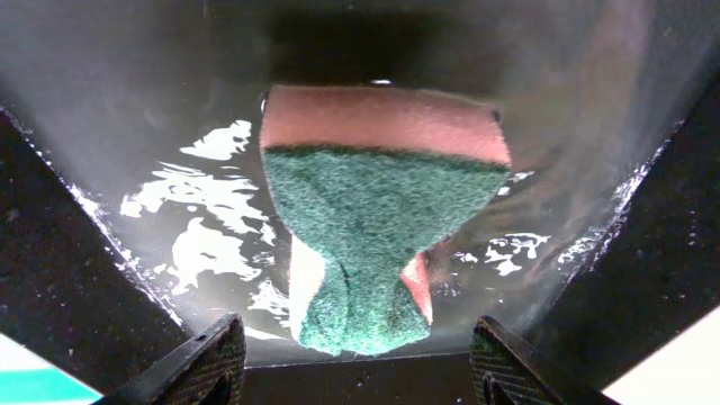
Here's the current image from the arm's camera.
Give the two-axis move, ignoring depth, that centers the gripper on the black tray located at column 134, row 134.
5.7 cm to the left; 4.8 cm up
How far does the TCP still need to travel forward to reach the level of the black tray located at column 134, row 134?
2.0 cm
